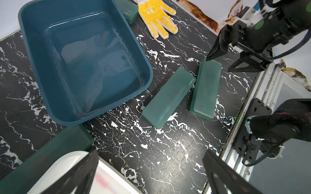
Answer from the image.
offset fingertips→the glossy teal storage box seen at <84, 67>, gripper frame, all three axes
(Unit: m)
left: 0.21, up: 0.01, forward: 0.27
